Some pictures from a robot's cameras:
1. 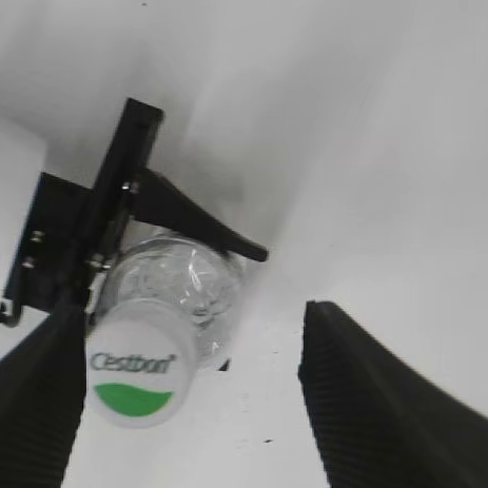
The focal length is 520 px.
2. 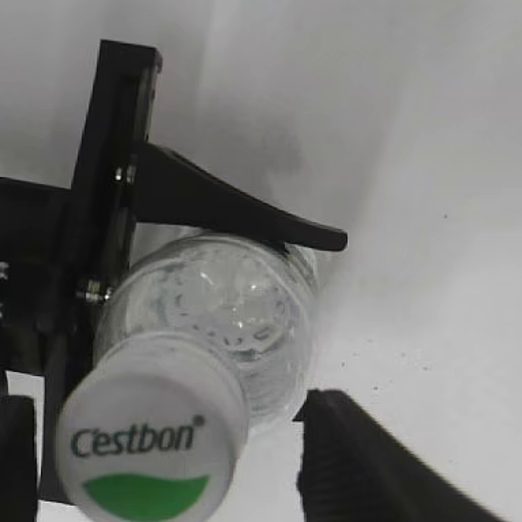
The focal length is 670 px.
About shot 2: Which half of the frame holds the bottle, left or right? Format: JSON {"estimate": "left"}
